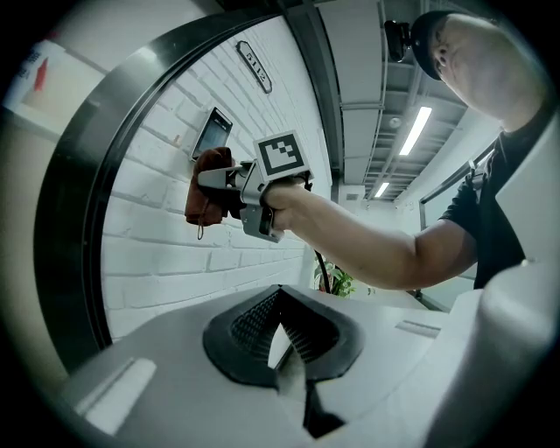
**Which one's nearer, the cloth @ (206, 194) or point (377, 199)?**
The cloth @ (206, 194).

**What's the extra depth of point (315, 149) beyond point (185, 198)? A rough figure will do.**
1.2 m.

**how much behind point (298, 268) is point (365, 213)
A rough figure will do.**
3.3 m.

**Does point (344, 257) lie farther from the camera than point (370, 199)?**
No.

